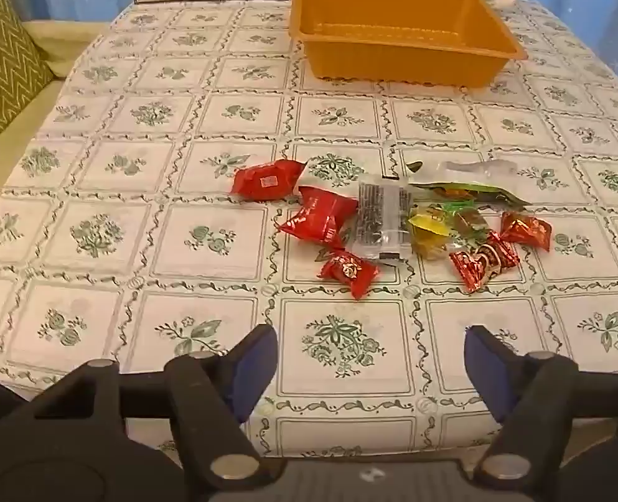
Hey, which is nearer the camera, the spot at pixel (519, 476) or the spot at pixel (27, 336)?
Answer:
the spot at pixel (519, 476)
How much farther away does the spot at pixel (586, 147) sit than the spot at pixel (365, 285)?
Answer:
12.9 cm
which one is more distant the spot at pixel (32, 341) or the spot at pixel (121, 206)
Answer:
the spot at pixel (121, 206)
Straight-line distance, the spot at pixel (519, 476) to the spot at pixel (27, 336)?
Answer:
33.9 cm
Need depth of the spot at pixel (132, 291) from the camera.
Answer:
32.6 cm
